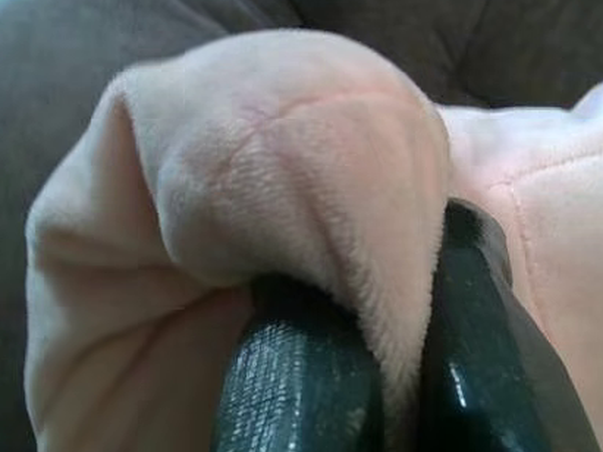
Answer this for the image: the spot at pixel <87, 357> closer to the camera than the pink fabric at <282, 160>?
no
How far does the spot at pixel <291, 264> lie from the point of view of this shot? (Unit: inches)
2.4 inches
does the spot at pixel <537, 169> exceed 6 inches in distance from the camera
no
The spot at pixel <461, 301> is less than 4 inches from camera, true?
yes
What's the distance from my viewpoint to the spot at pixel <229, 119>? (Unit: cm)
6.3 centimeters
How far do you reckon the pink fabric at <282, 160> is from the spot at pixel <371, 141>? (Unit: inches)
0.4 inches
